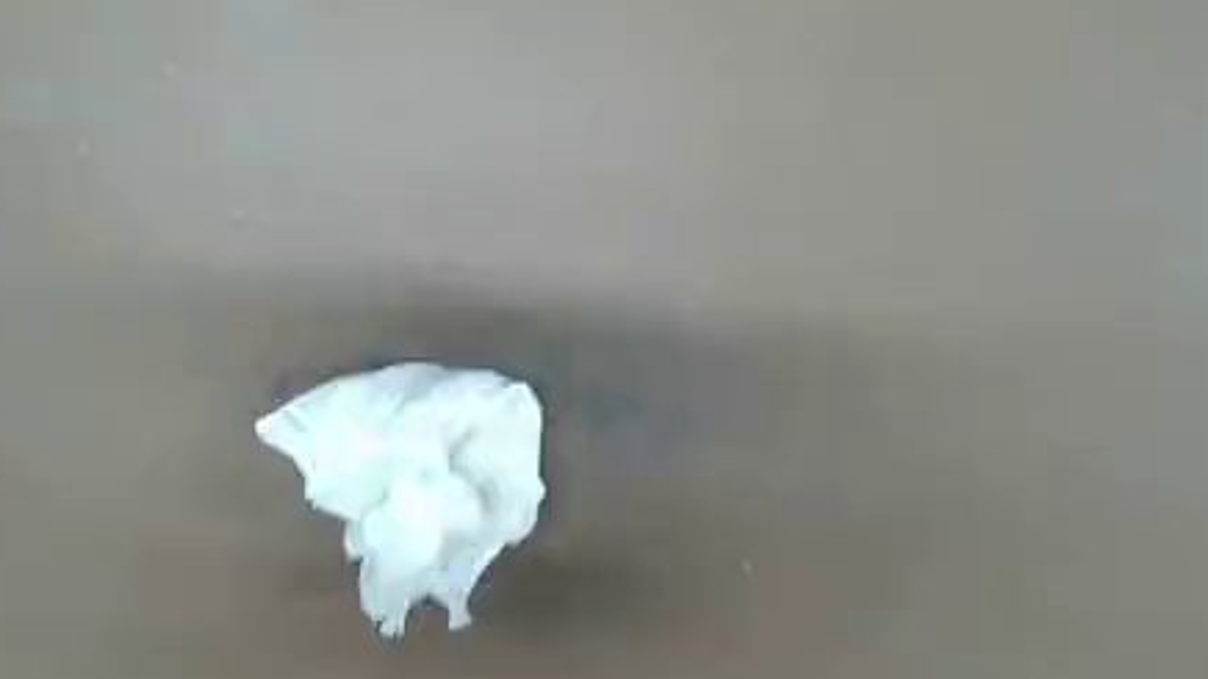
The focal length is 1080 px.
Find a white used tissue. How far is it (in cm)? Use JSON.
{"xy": [422, 455], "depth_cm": 30.6}
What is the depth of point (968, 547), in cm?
35.1
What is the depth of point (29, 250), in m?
0.326
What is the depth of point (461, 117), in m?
0.323
